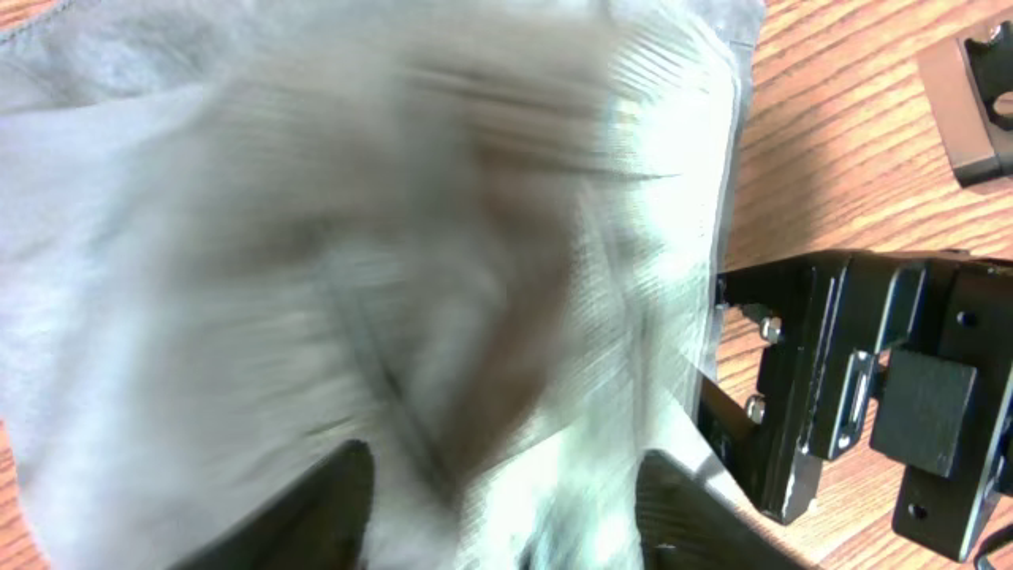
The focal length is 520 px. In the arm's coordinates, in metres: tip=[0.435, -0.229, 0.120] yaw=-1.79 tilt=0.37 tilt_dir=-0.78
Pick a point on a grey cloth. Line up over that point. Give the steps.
Grey cloth: pixel (360, 206)
Spot straight below the gripper: (446, 326)
Gap right in the picture ≈ -0.033 m
Gap up in the picture ≈ 0.049 m
Picture right, in the arm's axes = (cos(yaw), sin(yaw)) = (cos(-1.79), sin(-1.79)) = (-0.217, -0.976)
Picture up, in the arm's axes = (-sin(yaw), cos(yaw)) = (0.976, -0.217)
Move = gap right × picture right + gap up × picture up = -0.033 × (-0.217, -0.976) + 0.049 × (0.976, -0.217) = (0.055, 0.022) m
New position = tip + move = (0.435, -0.229) + (0.055, 0.022) = (0.490, -0.207) m
Distance to move = √(0.055² + 0.022²) = 0.059 m
Already lined up (within 0.02 m)? 0.059 ≥ 0.02, so no
